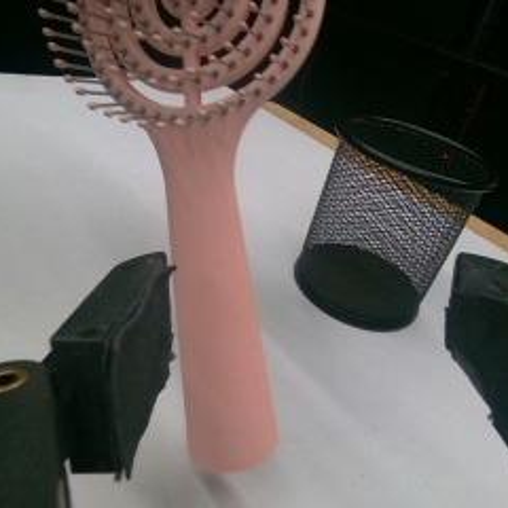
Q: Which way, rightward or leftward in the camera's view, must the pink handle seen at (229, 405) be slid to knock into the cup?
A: rightward
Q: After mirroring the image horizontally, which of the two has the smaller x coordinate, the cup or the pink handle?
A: the cup
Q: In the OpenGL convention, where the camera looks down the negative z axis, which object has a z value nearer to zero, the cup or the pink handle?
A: the pink handle
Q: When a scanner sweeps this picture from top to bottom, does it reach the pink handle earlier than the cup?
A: no
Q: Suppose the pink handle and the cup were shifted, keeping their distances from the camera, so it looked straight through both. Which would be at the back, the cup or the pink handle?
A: the cup
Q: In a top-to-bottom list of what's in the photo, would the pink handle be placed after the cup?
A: yes
